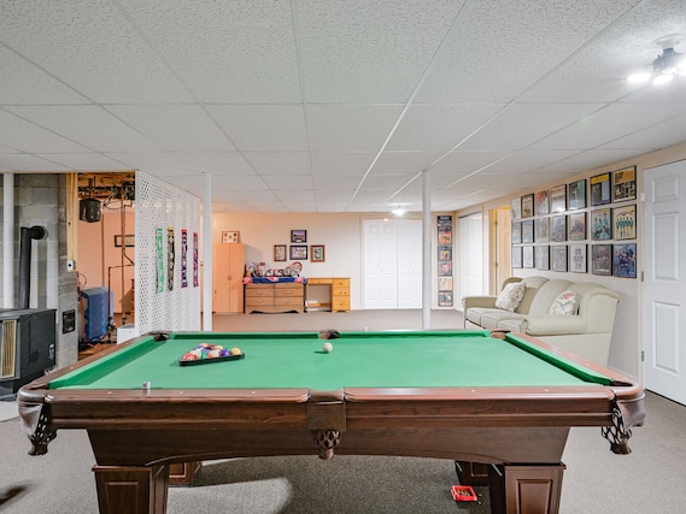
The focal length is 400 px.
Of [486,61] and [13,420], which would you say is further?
[13,420]

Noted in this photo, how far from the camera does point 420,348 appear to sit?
2.45 meters

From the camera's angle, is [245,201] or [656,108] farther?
[245,201]

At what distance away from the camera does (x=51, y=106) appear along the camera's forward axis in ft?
8.35

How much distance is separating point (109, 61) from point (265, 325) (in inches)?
243

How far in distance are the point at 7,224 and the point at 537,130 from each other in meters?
5.59

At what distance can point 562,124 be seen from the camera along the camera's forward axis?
122 inches

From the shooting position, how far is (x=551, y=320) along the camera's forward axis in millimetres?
4343

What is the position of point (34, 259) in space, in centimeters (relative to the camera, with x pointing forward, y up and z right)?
(462, -3, -362)

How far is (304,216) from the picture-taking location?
976 centimetres

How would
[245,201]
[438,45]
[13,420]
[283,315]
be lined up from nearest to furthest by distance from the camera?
1. [438,45]
2. [13,420]
3. [245,201]
4. [283,315]

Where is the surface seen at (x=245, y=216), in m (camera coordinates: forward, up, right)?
(9.65, 0.99, -2.36)

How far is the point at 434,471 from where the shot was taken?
2.61 meters

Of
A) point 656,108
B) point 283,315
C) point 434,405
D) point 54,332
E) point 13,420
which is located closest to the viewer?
point 434,405

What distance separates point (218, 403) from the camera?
1.55 m

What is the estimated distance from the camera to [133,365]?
2098mm

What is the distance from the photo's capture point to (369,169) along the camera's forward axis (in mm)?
4618

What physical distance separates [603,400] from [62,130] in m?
3.80

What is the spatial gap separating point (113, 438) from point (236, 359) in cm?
70

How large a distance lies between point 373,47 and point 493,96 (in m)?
1.02

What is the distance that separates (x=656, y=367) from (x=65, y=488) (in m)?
5.01

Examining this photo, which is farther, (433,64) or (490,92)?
(490,92)

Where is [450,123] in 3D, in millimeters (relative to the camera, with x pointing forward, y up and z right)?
(3023, 994, 794)
